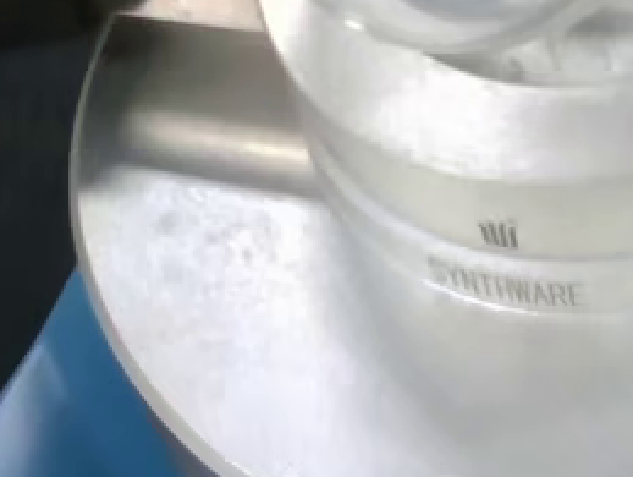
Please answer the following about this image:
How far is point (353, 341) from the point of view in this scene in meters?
0.182

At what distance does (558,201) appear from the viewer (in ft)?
0.532

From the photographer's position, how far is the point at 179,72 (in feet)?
0.691

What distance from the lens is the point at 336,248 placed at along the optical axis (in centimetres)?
19.0

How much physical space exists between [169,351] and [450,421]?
0.121ft

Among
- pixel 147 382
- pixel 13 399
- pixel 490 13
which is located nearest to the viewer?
pixel 490 13

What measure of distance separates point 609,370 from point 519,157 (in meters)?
0.029

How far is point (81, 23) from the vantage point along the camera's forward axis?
20.7 cm

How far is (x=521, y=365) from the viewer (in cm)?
17.6

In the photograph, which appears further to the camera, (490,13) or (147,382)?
(147,382)

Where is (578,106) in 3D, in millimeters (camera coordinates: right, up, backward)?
(29, 15, -162)

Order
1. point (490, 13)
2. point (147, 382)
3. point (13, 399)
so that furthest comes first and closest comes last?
point (13, 399)
point (147, 382)
point (490, 13)

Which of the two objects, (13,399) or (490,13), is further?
(13,399)

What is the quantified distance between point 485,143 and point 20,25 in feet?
0.247

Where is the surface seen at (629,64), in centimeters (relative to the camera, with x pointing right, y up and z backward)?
(3.6, 2.0, -16.9)

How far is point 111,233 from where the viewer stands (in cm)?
19.9

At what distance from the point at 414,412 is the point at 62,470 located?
66 mm

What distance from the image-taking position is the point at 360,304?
185 millimetres

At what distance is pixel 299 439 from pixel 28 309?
0.151m

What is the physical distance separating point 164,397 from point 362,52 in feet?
0.159

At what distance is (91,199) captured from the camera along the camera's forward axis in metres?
0.203

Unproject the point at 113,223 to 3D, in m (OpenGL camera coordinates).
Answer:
(-0.027, 0.002, -0.200)
